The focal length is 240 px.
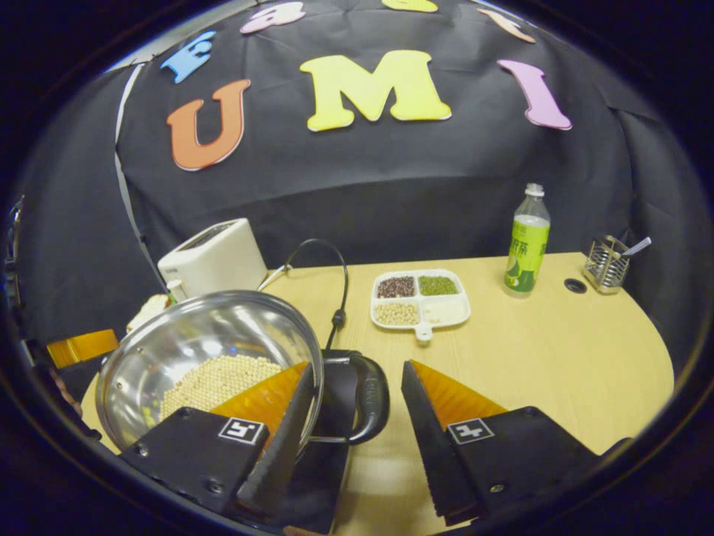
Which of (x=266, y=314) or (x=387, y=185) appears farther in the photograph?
(x=387, y=185)

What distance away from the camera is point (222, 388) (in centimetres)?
18.1

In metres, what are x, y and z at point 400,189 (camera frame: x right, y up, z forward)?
(0.109, 0.223, 0.564)

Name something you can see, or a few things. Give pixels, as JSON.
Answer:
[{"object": "cable", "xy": [339, 318]}]

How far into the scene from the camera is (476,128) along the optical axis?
1.493 ft

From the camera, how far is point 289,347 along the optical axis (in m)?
0.207

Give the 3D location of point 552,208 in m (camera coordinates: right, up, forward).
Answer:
(0.574, 0.201, 0.505)

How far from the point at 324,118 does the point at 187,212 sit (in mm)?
523

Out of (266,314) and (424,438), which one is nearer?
(424,438)

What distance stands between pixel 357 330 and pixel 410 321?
0.083m

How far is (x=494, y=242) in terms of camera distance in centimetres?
59.2

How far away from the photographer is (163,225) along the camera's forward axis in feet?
1.875

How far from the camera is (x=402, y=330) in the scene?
0.341 metres

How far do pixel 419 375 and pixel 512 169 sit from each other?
0.640m

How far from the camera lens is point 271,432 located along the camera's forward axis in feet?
0.216

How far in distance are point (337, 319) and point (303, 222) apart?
0.374m

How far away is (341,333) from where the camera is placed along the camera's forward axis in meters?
0.354

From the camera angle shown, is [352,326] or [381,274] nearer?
[352,326]
